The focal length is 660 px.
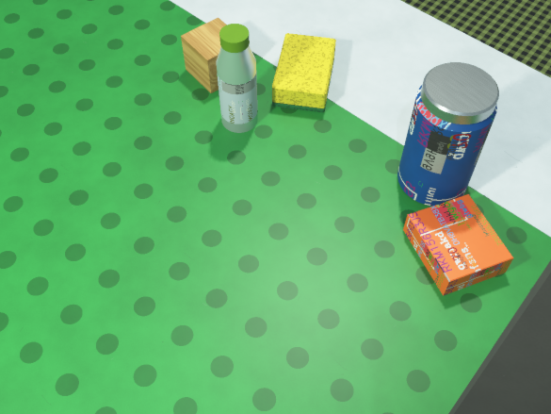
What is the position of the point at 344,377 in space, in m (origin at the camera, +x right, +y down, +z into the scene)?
(0.062, 0.153, 0.590)

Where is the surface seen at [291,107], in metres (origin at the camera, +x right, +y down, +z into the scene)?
(0.019, -0.118, 0.775)

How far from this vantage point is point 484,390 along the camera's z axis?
0.869ft

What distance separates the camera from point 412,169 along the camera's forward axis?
0.67 meters

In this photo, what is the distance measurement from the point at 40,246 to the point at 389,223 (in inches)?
14.13

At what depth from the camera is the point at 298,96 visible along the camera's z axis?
0.76 metres

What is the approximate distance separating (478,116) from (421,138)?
0.06m

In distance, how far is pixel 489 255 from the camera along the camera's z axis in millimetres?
630

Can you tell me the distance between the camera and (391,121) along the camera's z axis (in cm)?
76.7

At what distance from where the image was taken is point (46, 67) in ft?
2.69

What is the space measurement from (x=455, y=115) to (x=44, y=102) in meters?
0.48

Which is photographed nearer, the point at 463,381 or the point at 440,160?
the point at 463,381

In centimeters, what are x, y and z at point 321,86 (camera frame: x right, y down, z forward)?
(5.3, -13.8, 75.5)

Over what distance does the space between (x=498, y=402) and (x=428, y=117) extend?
377 mm

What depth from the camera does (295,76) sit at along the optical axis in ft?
2.50

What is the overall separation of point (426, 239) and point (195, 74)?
0.35 meters

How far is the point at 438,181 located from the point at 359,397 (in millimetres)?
226

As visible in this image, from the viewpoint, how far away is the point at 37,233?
67.8 centimetres

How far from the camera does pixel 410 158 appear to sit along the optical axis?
2.171 ft
